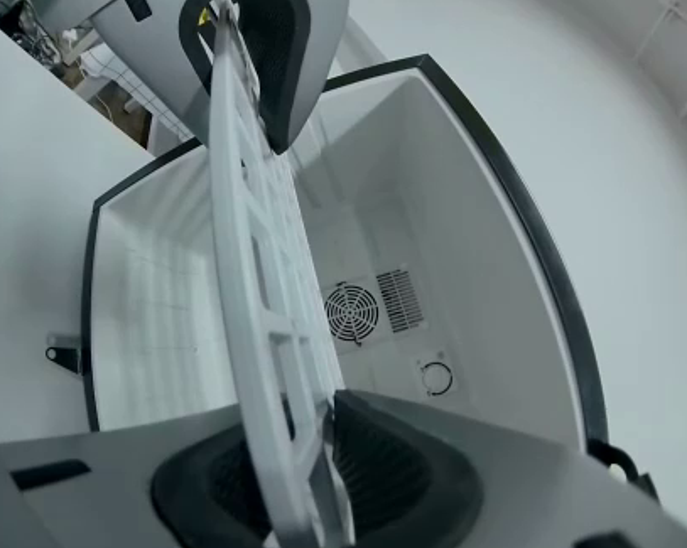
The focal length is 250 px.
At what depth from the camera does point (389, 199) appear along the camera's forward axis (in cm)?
42.1

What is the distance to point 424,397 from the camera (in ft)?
1.128

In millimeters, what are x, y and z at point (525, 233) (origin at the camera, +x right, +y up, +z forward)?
(133, 29, 167)

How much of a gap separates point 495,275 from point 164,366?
0.413 m

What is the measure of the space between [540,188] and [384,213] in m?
0.681

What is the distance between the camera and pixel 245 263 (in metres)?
0.066

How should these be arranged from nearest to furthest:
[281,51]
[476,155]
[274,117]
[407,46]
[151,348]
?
[281,51], [274,117], [476,155], [151,348], [407,46]

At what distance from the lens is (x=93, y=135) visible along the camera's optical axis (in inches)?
11.46

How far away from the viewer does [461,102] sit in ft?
0.665

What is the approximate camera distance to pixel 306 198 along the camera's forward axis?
38.1 centimetres

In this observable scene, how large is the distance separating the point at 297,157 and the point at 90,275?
30.3cm

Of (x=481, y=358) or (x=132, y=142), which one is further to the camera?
(x=132, y=142)

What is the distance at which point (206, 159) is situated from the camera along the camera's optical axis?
255mm

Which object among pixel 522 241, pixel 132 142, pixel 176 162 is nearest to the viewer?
pixel 522 241

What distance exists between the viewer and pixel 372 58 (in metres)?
1.070

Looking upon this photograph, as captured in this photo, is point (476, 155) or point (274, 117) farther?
point (476, 155)

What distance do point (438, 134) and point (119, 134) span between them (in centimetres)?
54.9

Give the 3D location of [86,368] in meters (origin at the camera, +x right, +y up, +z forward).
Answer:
(-0.294, -0.112, 0.205)

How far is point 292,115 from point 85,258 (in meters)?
0.354

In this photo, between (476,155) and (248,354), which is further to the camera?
(476,155)

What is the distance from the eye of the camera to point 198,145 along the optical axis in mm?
245

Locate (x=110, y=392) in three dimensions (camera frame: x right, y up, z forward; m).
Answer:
(-0.262, -0.137, 0.210)

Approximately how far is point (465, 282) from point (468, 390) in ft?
0.536
